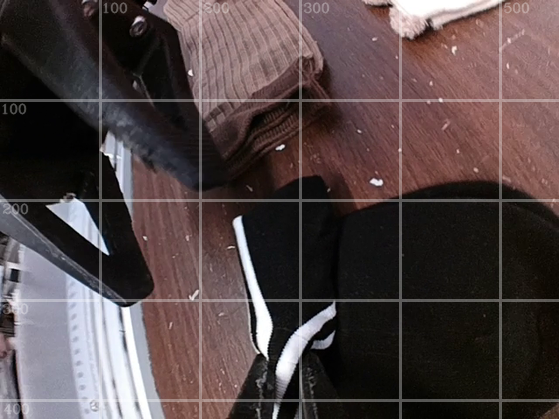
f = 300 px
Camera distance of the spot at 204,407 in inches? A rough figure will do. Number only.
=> 5
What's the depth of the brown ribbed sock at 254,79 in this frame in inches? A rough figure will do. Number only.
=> 6
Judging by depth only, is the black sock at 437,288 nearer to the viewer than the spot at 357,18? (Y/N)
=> Y.
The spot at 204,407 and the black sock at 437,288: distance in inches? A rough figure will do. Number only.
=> 5
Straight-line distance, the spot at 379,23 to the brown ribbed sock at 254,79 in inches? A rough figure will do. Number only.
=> 3
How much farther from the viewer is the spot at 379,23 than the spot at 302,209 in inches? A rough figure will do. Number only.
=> 1
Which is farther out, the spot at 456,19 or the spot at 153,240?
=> spot at 153,240
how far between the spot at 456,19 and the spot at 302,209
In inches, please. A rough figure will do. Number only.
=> 4
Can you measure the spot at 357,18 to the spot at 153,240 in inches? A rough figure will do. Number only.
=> 7
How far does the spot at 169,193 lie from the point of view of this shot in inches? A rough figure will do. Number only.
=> 7
